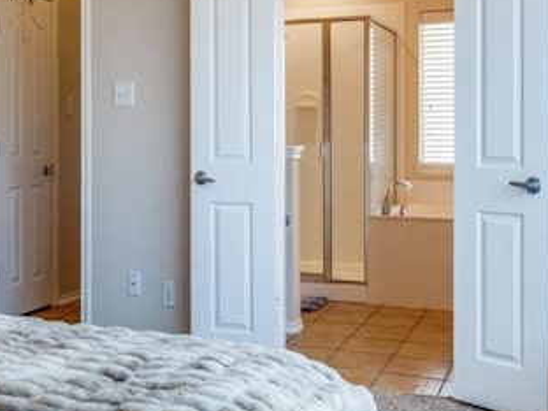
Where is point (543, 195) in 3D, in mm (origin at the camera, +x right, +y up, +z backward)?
(1041, 42, -3115)

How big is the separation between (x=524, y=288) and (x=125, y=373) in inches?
84.2

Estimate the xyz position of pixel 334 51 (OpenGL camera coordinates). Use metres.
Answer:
(0.42, 1.07, -5.43)

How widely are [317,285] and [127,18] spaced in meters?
2.39

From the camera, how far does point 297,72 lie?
5530 millimetres

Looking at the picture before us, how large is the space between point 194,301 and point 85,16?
62.3 inches

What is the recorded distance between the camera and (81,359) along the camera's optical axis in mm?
1534

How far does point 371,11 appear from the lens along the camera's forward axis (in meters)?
5.78

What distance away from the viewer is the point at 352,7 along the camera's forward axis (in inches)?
228

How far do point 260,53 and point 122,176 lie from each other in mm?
1005

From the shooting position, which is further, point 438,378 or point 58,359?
point 438,378

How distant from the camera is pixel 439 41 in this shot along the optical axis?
5.71 metres

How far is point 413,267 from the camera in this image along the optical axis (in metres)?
5.19

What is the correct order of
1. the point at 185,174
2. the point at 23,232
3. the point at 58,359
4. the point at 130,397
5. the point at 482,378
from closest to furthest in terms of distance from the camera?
the point at 130,397
the point at 58,359
the point at 482,378
the point at 185,174
the point at 23,232

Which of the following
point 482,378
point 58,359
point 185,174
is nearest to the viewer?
point 58,359

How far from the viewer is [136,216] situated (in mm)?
4027

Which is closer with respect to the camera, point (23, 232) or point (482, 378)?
point (482, 378)

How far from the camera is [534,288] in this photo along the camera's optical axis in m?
3.15

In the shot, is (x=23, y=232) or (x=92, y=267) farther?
(x=23, y=232)

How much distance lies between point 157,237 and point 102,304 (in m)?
0.48

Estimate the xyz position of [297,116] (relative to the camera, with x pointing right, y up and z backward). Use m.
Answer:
(0.17, 0.63, -5.58)

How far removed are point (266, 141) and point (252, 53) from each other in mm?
417

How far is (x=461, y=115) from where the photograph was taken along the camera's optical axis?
3.24 metres
